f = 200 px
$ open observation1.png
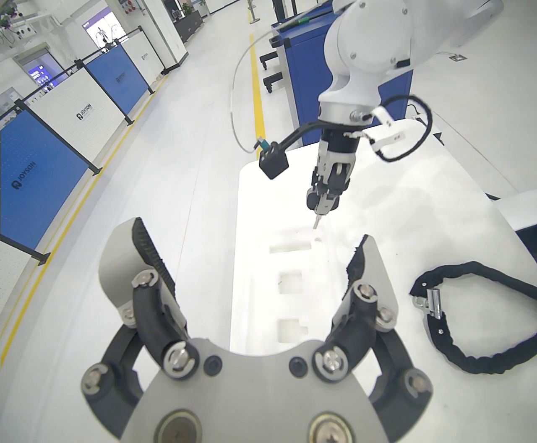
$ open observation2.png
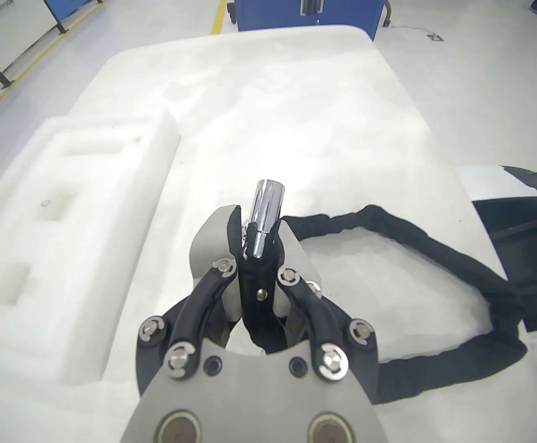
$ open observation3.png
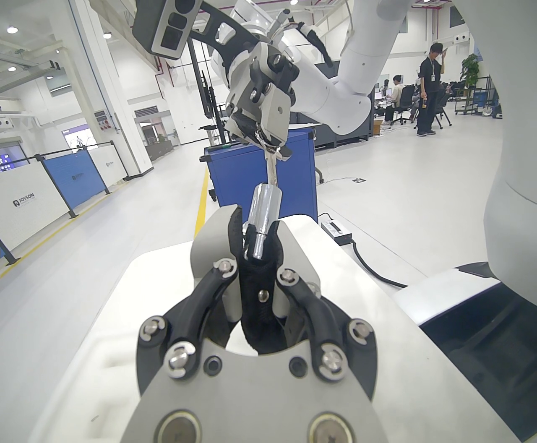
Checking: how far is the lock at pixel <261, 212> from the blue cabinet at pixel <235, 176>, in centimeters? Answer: Straight line: 105.6 cm.
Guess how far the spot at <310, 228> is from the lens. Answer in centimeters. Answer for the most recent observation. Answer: The depth is 60.5 cm.
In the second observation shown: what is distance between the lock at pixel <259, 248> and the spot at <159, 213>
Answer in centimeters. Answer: ~16.3 cm
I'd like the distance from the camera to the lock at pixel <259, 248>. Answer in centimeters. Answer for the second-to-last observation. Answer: It's 11.1 cm away.
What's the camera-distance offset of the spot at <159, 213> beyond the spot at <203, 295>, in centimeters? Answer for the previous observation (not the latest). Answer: Something like 14.7 cm.
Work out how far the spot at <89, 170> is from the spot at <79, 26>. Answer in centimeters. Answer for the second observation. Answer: ~453.7 cm
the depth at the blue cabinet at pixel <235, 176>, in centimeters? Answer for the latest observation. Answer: Approximately 114.2 cm.
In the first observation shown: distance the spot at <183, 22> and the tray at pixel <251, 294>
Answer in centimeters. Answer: Around 779.2 cm, point to point.
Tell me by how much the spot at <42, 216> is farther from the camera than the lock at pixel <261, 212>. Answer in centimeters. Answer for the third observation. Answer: The spot at <42, 216> sits 282.2 cm further back.
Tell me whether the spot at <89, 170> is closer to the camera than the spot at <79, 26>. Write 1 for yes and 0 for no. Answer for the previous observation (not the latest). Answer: 1
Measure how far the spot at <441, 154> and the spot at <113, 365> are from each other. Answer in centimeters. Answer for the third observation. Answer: ~407.2 cm
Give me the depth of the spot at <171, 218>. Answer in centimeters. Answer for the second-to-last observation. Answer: I'd say 22.2 cm.
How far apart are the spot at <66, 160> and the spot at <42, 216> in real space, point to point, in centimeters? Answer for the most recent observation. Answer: Straight line: 131.8 cm.
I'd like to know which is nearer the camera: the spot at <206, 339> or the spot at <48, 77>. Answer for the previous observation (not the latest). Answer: Going with the spot at <206, 339>.
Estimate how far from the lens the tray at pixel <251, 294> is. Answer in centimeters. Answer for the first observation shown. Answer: 42.6 cm.
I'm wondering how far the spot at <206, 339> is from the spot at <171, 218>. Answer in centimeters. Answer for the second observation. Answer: It comes to 18.0 cm.
